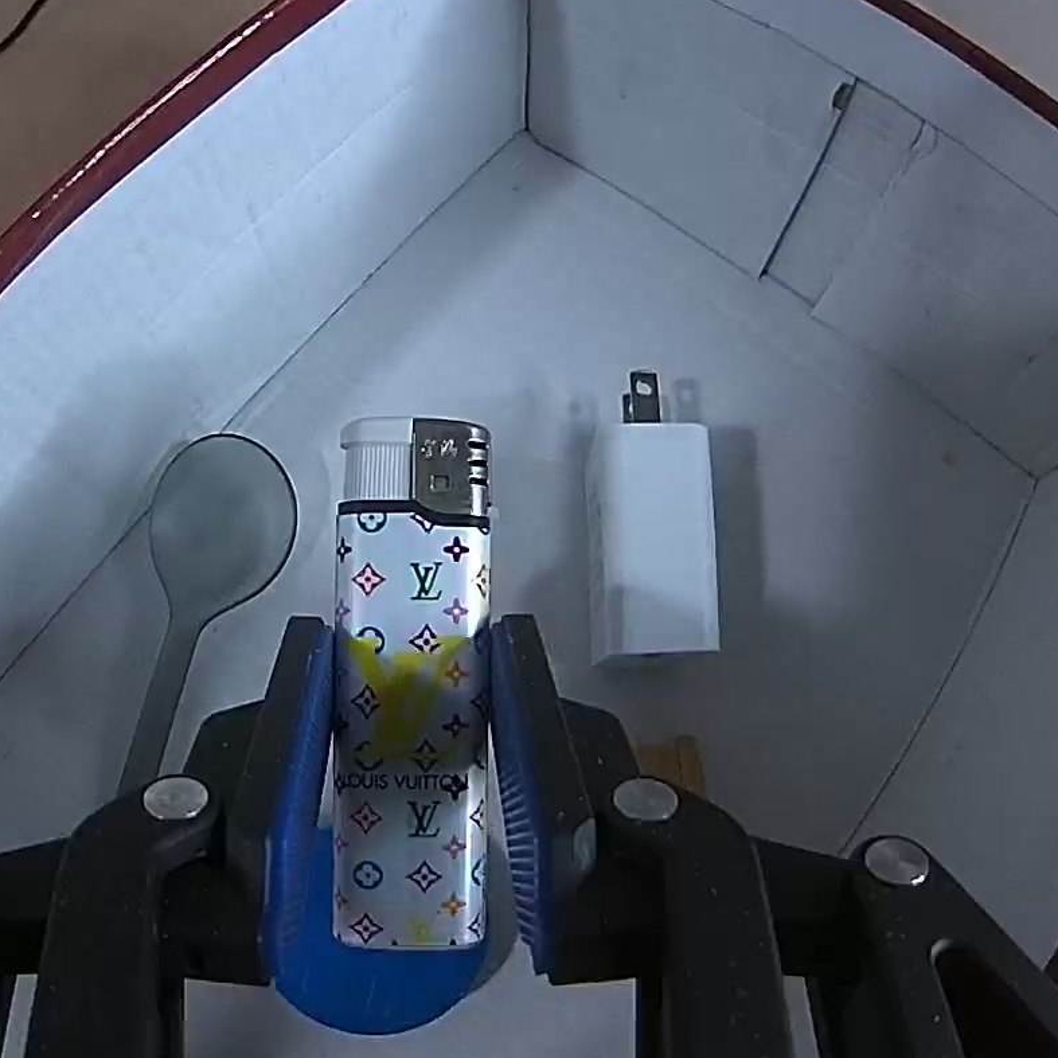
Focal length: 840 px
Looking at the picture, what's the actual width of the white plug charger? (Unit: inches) 1.0 in
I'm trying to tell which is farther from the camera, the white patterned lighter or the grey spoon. the grey spoon
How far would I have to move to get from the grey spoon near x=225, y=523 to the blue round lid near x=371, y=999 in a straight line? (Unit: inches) 4.4 in
